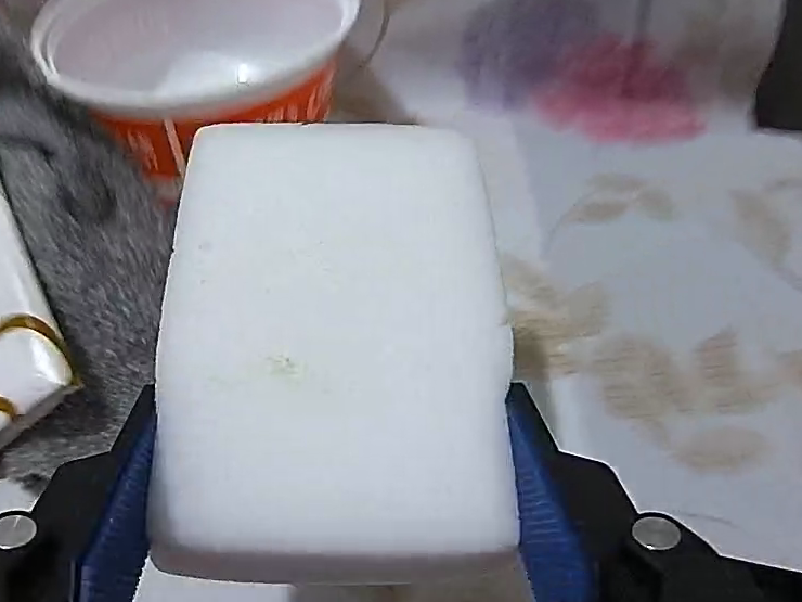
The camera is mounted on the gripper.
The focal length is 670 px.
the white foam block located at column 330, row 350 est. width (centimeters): 6.2
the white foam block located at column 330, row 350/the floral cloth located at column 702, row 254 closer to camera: white foam block
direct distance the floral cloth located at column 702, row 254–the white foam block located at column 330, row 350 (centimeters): 19.0
